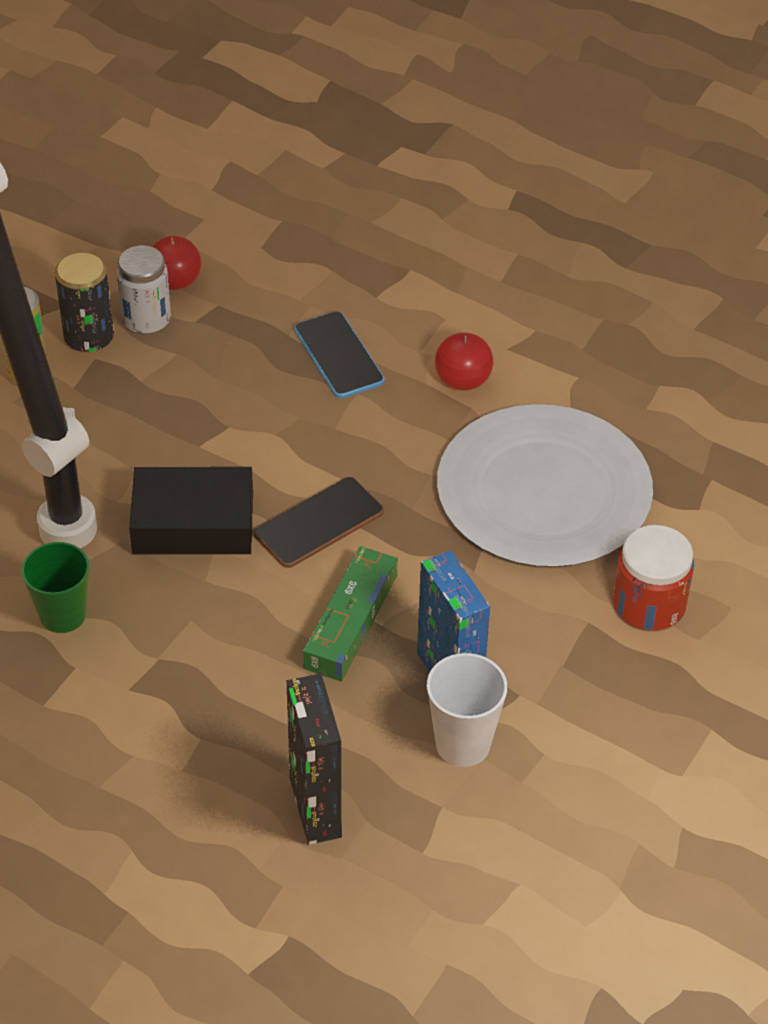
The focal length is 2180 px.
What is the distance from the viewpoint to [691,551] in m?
2.513

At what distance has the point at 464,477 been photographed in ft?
8.865

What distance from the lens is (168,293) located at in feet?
9.357

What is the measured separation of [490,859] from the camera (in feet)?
7.730

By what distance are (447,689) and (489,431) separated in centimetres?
44.8

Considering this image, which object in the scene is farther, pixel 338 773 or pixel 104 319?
pixel 104 319

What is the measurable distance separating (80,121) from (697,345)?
3.155 feet

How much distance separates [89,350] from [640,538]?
2.586 feet

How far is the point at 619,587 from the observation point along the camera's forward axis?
8.335 feet

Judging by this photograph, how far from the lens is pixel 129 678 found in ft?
8.227

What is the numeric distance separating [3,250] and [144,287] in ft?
1.580

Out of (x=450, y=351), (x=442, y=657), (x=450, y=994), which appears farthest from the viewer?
(x=450, y=351)

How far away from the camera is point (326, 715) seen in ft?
7.382

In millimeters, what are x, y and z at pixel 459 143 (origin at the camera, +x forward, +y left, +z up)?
(3135, -108, 529)

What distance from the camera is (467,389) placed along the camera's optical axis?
9.161 ft

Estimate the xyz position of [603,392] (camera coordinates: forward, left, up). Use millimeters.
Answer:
(2815, -283, 154)

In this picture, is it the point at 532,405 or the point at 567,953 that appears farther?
the point at 532,405
